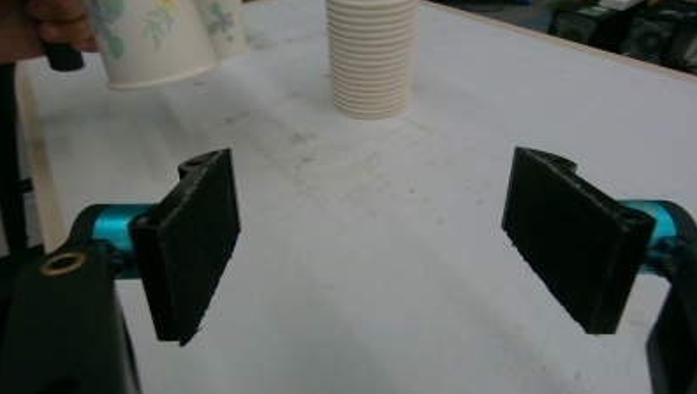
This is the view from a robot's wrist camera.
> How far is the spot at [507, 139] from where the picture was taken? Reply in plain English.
As far as I can tell, the spot at [507, 139] is 30.0cm from the camera.
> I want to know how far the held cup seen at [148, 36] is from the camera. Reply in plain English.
Seen from the camera, the held cup seen at [148, 36] lies at a depth of 21.2cm.
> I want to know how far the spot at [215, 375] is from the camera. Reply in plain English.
As far as I can tell, the spot at [215, 375] is 17.3cm from the camera.
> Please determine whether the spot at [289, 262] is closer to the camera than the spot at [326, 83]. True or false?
True
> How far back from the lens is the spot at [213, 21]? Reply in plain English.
The distance from the camera to the spot at [213, 21] is 41.1cm.
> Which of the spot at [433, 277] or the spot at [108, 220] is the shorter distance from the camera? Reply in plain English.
Comparing the spot at [433, 277] with the spot at [108, 220], the nearer to the camera is the spot at [108, 220].
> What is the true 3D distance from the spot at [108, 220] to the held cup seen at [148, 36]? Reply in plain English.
The distance of the spot at [108, 220] from the held cup seen at [148, 36] is about 17.3cm.
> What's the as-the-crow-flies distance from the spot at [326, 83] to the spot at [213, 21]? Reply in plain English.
distance from the spot at [326, 83] to the spot at [213, 21] is roughly 14.9cm
